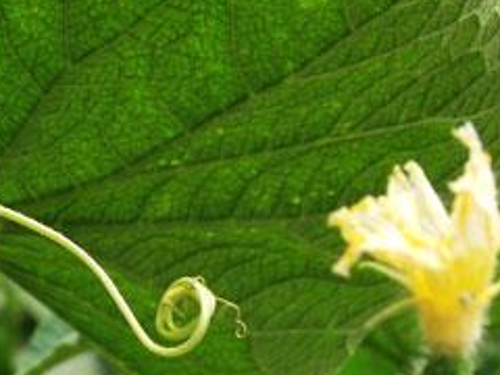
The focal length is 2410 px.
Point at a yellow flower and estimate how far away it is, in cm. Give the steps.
Position in the image: (436, 246)
Endpoints: (407, 163), (471, 348)
Size in the image = sqrt((471 - 407)^2 + (348 - 163)^2) = 196 px
Actual size: about 3.8 cm
Distance = focal length * actual size / size in the image = 2410 * 3.8 / 196 = 46.7 cm
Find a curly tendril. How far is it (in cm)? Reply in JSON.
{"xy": [171, 307], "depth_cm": 52.8}
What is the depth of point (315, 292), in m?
0.613
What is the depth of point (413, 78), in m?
0.562
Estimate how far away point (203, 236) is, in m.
0.605
